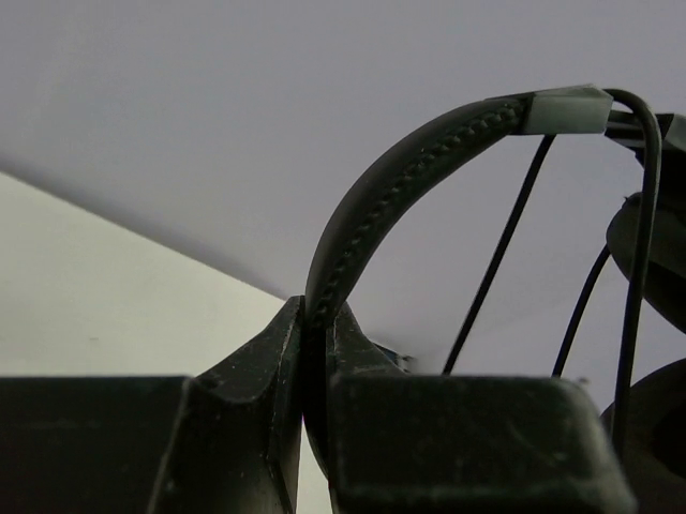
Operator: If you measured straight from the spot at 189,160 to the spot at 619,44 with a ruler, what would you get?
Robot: 18.6in.
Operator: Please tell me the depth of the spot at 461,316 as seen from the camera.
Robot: 31.7in.
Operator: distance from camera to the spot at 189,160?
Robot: 19.9in.
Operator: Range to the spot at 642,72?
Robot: 17.0in.
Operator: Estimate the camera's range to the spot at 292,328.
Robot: 4.4in.
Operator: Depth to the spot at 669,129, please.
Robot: 4.8in.
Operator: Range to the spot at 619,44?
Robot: 16.1in.
